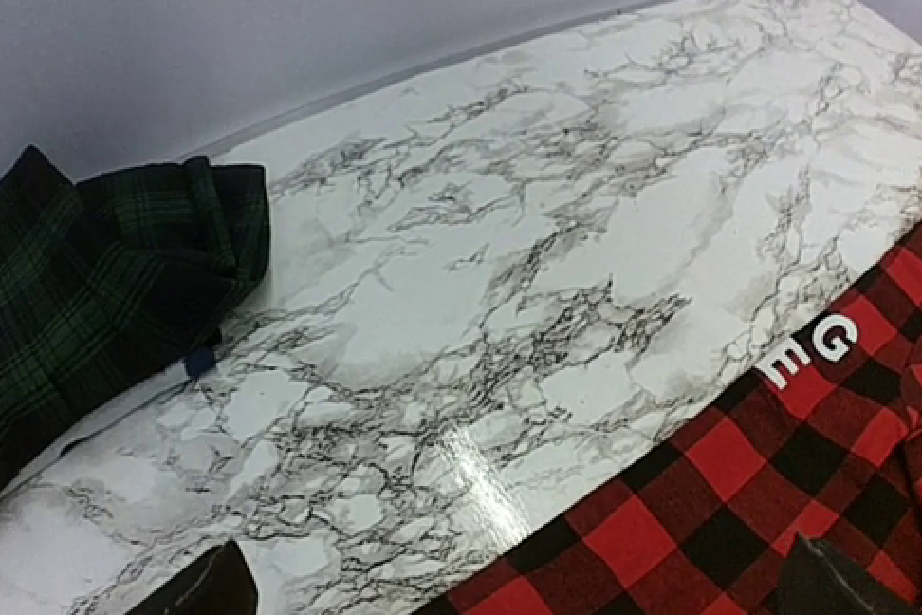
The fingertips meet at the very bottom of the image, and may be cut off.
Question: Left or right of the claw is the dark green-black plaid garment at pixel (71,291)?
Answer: Left for the dark green-black plaid garment at pixel (71,291).

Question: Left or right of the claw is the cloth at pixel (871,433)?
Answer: Right for the cloth at pixel (871,433).

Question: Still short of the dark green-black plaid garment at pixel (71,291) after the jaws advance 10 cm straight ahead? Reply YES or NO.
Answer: YES

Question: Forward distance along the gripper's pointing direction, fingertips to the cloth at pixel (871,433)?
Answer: 19.8 cm in the pointing direction.

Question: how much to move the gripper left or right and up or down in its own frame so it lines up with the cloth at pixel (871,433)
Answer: The alignment correction needed for the cloth at pixel (871,433) in the gripper's own frame is 21.6 cm right and 15.0 cm down.

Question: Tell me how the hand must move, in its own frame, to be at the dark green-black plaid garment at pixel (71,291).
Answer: The TCP reaches the dark green-black plaid garment at pixel (71,291) after a tool-frame translation of 27.0 cm left, 6.9 cm down and 22.5 cm forward.

